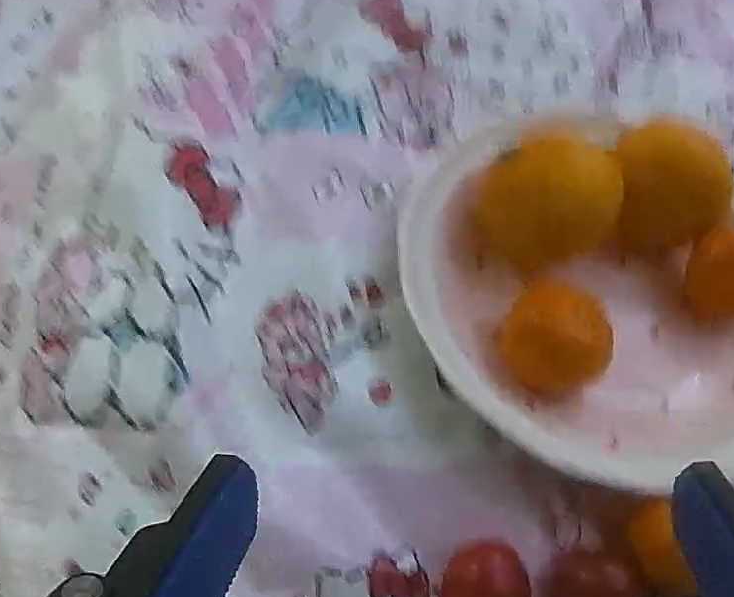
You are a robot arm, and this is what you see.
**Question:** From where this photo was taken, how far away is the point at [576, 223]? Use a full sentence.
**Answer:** The distance from the camera to the point at [576, 223] is 22.7 centimeters.

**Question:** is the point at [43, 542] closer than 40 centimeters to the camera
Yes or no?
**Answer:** yes

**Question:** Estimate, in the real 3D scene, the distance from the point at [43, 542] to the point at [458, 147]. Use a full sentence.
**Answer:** In the real scene, the point at [43, 542] and the point at [458, 147] are separated by 24.0 centimeters, point to point.

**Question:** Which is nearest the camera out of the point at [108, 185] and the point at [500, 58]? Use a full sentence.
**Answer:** Between the point at [108, 185] and the point at [500, 58], the one that comes first in depth is the point at [108, 185].

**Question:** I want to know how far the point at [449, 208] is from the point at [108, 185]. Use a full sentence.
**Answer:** The point at [108, 185] lies at a distance from the point at [449, 208] of about 15.2 centimeters.

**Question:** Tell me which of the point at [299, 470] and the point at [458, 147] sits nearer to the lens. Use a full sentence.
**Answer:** Looking at the point at [299, 470] and the point at [458, 147], what sits nearer the lens is the point at [299, 470].

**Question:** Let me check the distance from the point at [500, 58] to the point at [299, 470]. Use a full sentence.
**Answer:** The point at [500, 58] and the point at [299, 470] are 24.1 centimeters apart.

